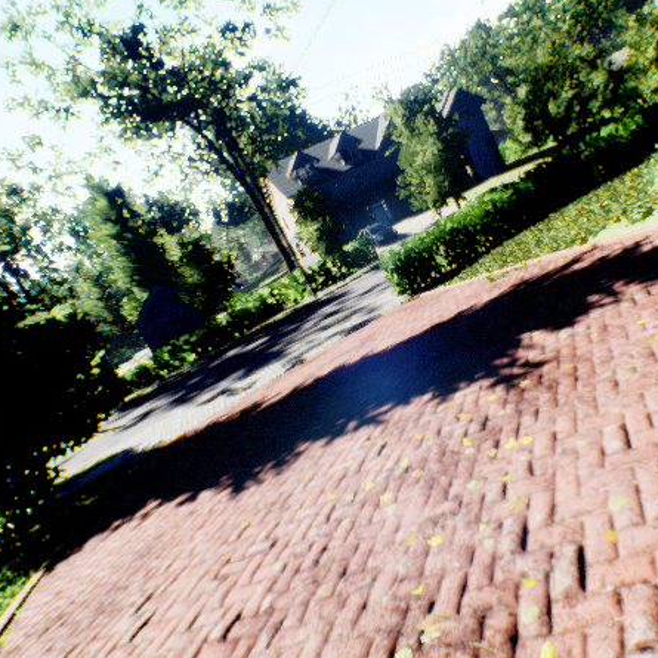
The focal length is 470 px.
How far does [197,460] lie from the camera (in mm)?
9459

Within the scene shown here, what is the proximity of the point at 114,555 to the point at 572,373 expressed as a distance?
6029mm

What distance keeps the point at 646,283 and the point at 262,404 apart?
8.73 m

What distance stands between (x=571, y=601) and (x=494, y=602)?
0.41 metres

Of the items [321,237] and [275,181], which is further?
[275,181]

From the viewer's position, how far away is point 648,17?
2098 cm

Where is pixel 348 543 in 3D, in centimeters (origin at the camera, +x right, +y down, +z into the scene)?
(17, 162, 376)

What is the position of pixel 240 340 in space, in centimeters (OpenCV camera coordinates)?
(-487, 54, 2768)

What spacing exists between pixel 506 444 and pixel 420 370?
301 centimetres

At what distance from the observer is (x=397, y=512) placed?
376 centimetres

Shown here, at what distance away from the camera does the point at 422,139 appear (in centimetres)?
1814

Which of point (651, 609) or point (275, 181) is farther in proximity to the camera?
point (275, 181)

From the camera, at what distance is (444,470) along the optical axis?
12.8ft

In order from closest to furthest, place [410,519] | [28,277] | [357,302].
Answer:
[410,519]
[357,302]
[28,277]

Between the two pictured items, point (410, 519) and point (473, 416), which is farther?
point (473, 416)

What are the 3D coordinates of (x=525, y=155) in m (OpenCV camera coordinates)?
(22.77, -20.08, 51.07)

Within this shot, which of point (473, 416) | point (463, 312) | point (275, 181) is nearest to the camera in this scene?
point (473, 416)

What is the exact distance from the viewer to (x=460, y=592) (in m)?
2.71

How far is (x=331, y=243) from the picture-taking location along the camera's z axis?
29132 mm

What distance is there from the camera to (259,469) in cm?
662

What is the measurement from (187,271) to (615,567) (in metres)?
26.1

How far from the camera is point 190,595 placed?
4388 mm

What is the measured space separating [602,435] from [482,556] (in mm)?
1215
